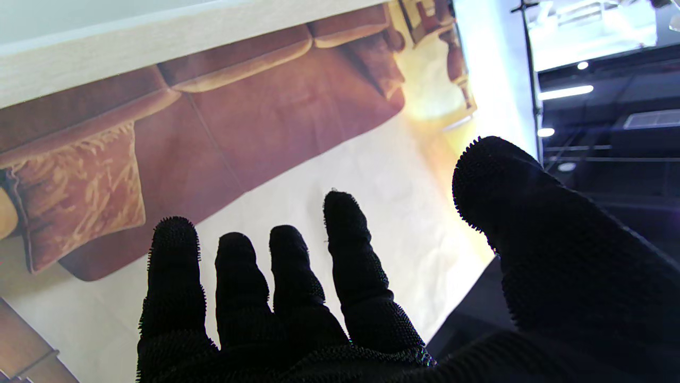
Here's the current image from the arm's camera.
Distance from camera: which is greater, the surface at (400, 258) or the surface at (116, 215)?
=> surface at (400, 258)
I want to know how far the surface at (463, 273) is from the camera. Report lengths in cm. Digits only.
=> 119.1
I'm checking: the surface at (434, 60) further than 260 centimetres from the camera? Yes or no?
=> No
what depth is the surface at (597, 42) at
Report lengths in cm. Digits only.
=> 314.0
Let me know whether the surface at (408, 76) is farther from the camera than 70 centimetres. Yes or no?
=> Yes
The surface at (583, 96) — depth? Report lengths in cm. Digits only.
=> 376.0
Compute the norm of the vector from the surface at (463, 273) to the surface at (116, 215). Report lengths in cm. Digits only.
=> 119.3
